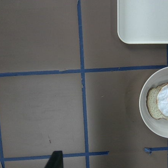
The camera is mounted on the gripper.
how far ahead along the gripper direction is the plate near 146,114 12.8 inches
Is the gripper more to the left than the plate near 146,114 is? yes
